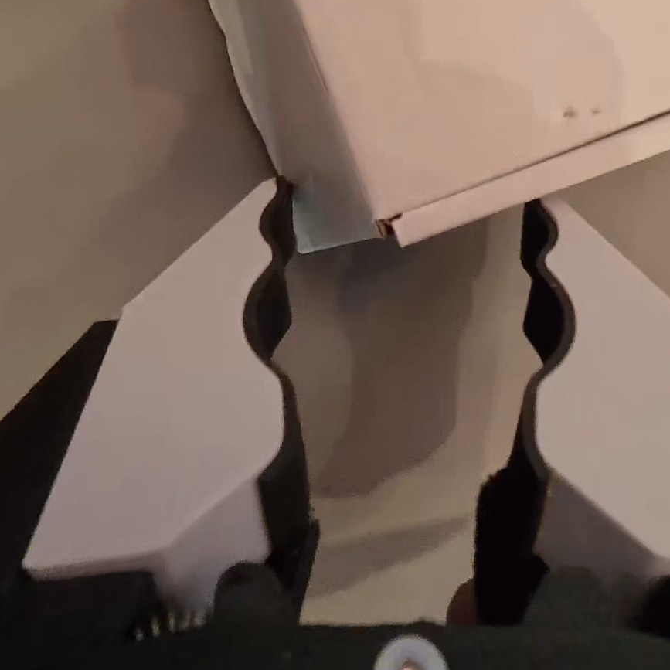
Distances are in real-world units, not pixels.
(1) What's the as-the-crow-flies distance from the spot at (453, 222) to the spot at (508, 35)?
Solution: approximately 3.5cm
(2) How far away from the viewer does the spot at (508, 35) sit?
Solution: approximately 10.2cm
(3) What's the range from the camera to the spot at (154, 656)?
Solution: approximately 5.7cm
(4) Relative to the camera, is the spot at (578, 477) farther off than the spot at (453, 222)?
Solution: no
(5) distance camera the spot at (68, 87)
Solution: approximately 16.2cm
